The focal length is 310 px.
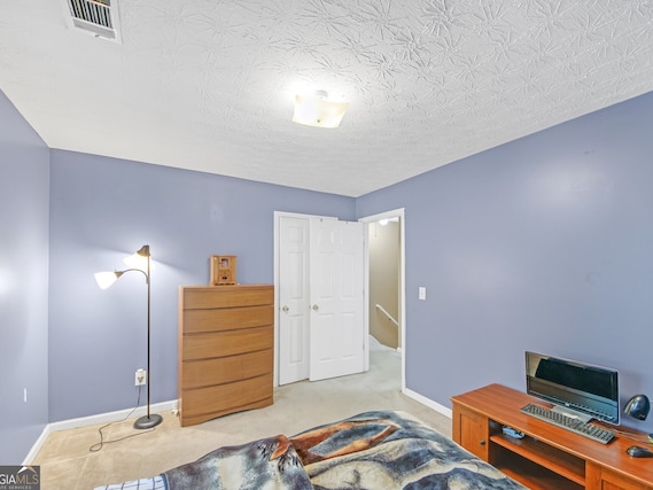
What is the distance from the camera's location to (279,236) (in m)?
3.89

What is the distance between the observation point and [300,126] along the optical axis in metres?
2.30

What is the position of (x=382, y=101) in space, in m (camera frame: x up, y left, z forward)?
(0.88, -0.35, 1.92)

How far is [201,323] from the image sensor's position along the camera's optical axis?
2.91m

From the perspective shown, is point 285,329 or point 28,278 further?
point 285,329

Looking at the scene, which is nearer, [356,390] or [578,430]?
[578,430]

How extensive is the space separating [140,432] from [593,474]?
10.5 ft

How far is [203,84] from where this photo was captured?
1.77 m

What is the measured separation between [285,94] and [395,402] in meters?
3.05

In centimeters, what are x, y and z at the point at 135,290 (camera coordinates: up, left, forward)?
(-44, 184, 308)

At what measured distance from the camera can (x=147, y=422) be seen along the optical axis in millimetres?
2849

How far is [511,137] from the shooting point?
242cm

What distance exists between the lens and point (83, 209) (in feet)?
9.48

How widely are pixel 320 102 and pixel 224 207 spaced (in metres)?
2.07

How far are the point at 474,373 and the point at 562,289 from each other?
106cm

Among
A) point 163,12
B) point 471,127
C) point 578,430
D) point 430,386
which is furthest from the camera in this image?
point 430,386

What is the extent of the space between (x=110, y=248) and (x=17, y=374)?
47.5 inches

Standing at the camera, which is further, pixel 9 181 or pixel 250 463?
pixel 9 181

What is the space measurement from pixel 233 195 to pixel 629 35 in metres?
3.32

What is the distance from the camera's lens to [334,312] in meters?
4.12

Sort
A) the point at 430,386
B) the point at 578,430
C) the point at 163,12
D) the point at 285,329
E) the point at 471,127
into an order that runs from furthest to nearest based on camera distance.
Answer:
the point at 285,329
the point at 430,386
the point at 471,127
the point at 578,430
the point at 163,12

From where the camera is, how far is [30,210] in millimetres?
2347

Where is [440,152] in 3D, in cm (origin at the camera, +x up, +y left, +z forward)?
(83, -101, 276)
